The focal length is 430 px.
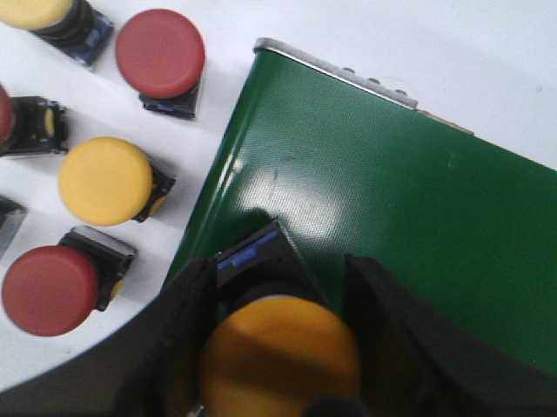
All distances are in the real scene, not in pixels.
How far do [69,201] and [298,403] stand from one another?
136mm

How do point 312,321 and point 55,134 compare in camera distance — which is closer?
point 312,321

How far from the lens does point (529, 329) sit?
21.2 centimetres

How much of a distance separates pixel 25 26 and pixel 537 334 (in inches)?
10.84

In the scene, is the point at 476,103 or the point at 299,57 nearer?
the point at 299,57

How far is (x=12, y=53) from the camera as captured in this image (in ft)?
0.809

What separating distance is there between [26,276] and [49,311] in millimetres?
17

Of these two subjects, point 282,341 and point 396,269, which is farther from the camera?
point 396,269

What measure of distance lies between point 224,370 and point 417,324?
0.042 m

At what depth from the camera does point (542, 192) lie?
21.0cm

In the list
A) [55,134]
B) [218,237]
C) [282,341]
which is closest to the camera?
[282,341]

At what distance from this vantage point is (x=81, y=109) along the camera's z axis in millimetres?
251

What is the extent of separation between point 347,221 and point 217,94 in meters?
0.117

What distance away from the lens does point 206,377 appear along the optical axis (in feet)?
0.316

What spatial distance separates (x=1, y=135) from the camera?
0.588 ft

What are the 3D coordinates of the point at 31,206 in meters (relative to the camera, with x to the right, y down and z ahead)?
(-0.144, 0.010, 0.250)

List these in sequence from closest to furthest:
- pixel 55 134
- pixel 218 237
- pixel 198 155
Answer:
pixel 218 237
pixel 55 134
pixel 198 155

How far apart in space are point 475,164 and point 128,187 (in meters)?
0.161

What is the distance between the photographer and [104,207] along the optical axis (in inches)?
7.18

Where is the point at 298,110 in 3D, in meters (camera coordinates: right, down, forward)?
(0.009, -0.036, 0.196)

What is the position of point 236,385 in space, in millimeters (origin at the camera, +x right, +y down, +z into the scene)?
(-9, 42, 92)

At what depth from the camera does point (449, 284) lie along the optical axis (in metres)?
0.207

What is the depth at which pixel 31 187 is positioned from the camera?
0.250 metres
